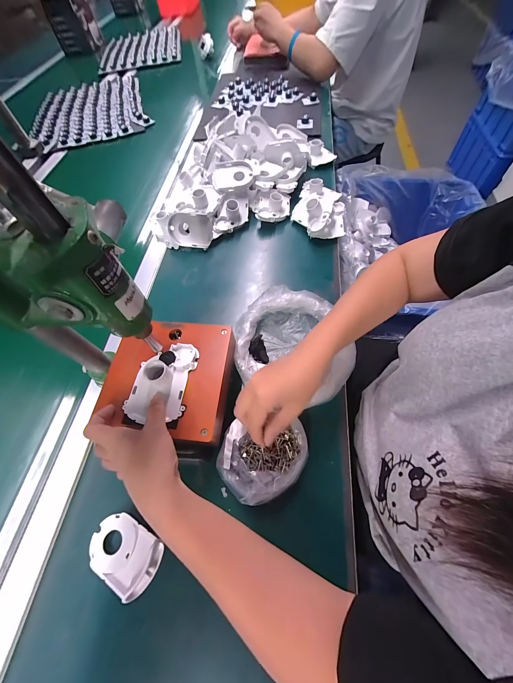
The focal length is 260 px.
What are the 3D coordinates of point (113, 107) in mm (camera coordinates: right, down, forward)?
(-457, -749, 824)

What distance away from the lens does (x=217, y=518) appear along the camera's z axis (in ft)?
0.791

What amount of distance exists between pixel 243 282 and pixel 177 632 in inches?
18.26

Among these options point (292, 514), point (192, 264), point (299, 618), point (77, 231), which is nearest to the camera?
point (77, 231)

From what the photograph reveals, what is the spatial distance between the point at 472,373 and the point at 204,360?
0.906 feet

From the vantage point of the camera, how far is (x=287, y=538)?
10.86 inches

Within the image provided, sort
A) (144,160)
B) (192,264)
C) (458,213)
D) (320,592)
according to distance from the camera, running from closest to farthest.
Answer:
(320,592), (192,264), (458,213), (144,160)

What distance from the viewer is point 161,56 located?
1019 mm

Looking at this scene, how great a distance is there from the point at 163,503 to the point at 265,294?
1.032 ft

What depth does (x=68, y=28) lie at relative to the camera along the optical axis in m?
0.981

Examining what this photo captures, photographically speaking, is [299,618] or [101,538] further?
[101,538]

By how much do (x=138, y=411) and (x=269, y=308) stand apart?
238 millimetres

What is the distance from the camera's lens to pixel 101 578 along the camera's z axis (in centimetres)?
28.2

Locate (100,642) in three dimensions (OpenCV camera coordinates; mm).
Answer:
(-158, 306, 262)

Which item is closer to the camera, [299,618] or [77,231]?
[77,231]

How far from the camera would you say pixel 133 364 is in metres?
0.336

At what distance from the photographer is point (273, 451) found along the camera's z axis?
0.322 meters

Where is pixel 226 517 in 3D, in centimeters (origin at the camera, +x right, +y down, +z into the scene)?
(-2.9, 17.0, 24.9)

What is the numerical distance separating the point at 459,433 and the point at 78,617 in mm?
419

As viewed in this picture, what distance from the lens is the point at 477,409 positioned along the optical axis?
221mm

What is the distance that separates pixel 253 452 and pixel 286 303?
0.756ft

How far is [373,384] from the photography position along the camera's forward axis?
0.413 metres
